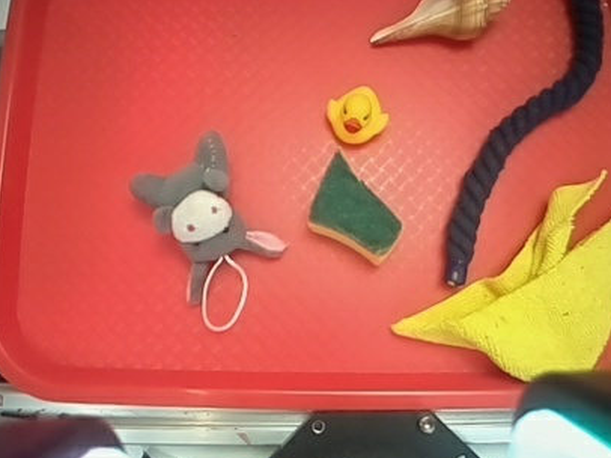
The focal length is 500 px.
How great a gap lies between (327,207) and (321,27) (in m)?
0.13

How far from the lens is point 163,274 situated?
30.0 cm

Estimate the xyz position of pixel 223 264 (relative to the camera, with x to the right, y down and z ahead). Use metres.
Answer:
(-0.049, 0.021, 0.298)

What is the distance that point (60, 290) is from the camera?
0.988 feet

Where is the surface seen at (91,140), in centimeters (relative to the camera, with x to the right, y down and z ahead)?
(-13.4, -5.5, 31.5)

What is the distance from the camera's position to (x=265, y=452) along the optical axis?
284mm

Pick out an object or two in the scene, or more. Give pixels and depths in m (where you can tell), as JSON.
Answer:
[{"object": "grey plush toy", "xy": [197, 216], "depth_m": 0.261}, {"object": "yellow cloth", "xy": [544, 294], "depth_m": 0.261}, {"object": "seashell", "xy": [446, 17], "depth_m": 0.301}, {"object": "rubber duck", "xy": [355, 115], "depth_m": 0.296}, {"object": "blue rope", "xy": [527, 124]}, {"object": "green-topped sponge", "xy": [355, 213], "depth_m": 0.272}]

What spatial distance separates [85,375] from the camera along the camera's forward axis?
0.944ft

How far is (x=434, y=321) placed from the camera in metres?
0.28

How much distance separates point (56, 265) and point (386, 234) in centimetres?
19.9

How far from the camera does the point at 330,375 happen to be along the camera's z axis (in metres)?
0.28

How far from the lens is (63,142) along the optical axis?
0.32 metres

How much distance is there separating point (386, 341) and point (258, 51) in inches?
7.77

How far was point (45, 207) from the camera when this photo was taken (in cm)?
30.9

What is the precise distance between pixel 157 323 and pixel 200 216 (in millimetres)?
79
